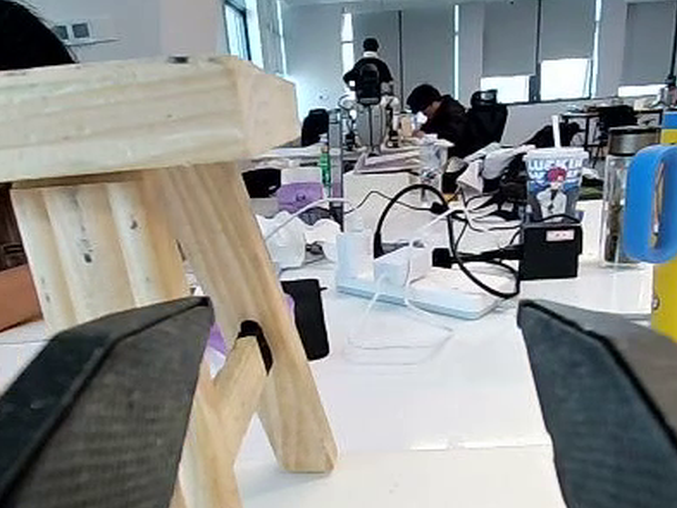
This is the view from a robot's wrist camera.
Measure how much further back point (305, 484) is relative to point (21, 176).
by 19.9 cm
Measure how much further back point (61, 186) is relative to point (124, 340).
by 7.3 cm
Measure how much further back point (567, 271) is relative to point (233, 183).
by 44.1 cm
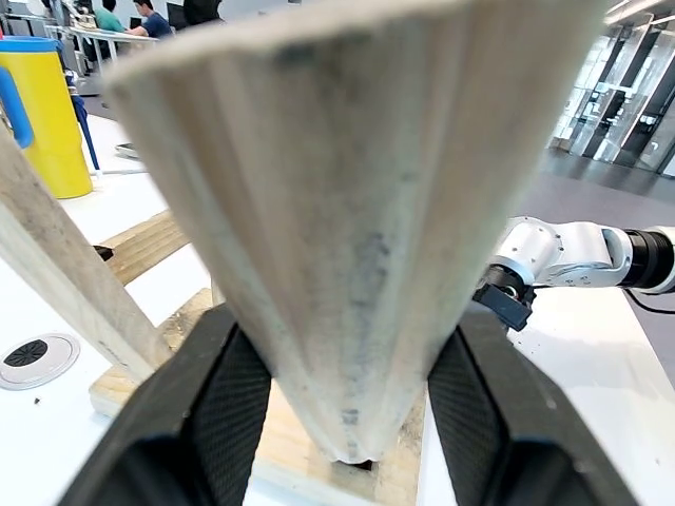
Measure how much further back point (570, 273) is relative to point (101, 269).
by 17.4 cm
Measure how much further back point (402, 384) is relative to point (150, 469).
by 2.8 cm
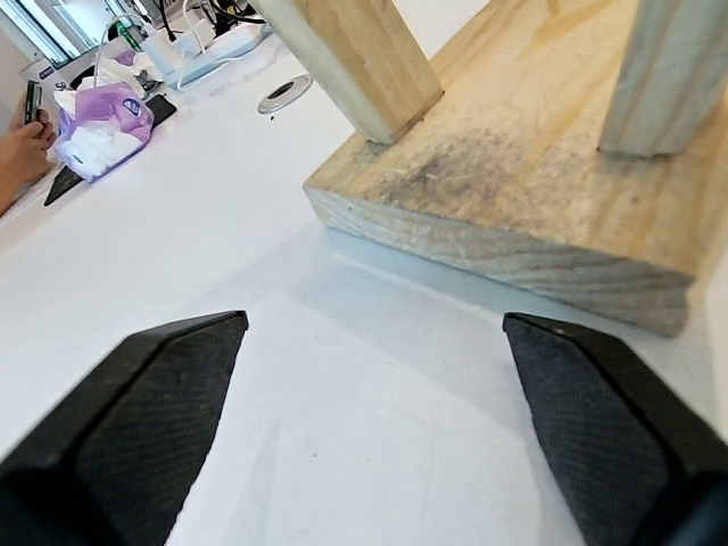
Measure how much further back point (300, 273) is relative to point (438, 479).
by 7.3 cm
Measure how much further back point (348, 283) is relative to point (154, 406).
by 8.4 cm
